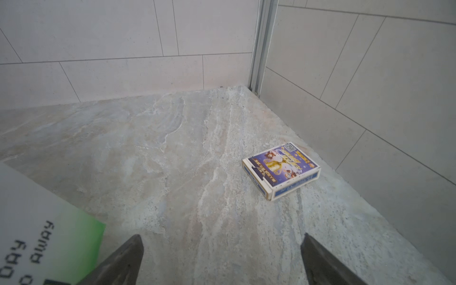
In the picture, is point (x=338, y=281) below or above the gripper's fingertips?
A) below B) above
A
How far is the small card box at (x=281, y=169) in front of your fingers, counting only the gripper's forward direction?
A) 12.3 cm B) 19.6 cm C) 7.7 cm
A
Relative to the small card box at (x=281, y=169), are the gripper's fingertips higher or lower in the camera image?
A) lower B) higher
A
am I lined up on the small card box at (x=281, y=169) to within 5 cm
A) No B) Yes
A
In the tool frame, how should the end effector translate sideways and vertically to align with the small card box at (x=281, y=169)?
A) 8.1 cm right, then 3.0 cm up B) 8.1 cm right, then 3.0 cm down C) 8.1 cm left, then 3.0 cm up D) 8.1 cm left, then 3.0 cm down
B
